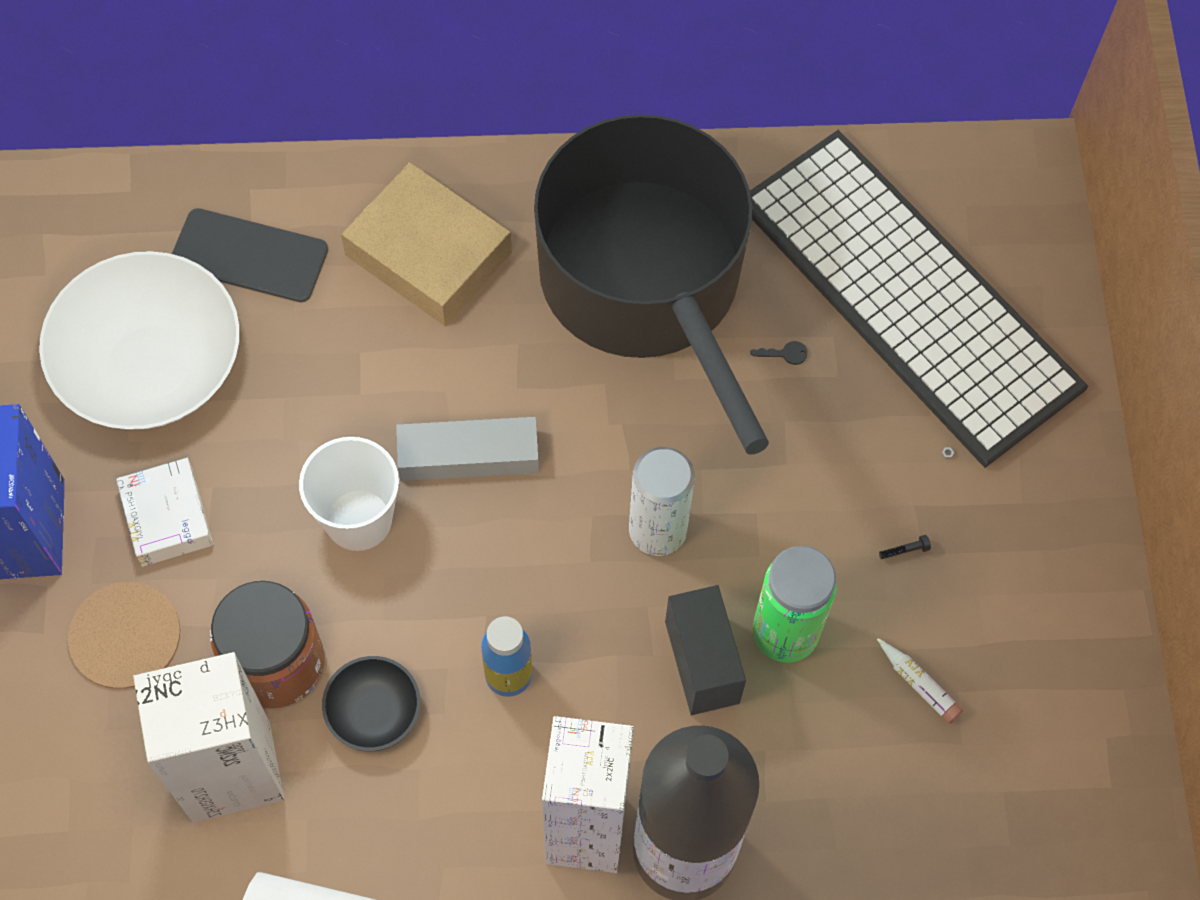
Is the bolt at (907, 548) nearer the camera than the bottle at (693, 811), or is it the reverse?

the bottle

Estimate the distance between the camera and the block at (467, 448).

1.82 m

What is the distance between the bolt at (907, 548) and the box at (586, 793), measured point to point?

0.46 m

Looking at this photo, what's the depth of point (502, 250)?

1.91 m

Distance from camera to the box at (586, 793): does it exceed 3 m?

no

Distance of point (838, 131) from the lens?

1.98 m

What's the range from the camera to point (172, 525)?

1.79 m

Checking: how far is point (602, 738) from my camera right now?

1.51 m

